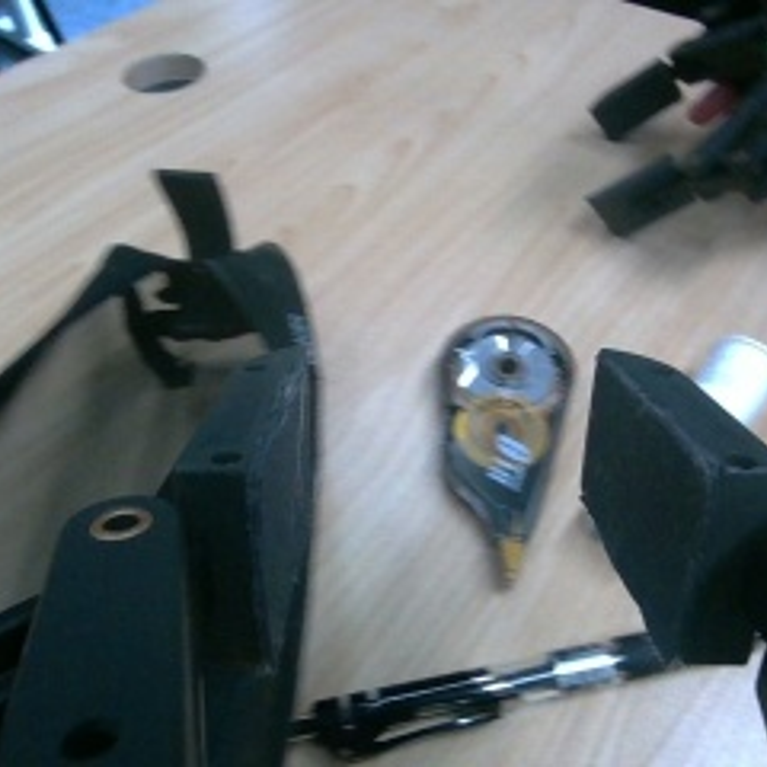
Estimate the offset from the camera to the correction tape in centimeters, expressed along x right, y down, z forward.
[3.8, 1.4, 23.4]
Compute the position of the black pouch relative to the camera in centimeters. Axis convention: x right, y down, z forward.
[-6.9, -1.6, 24.8]
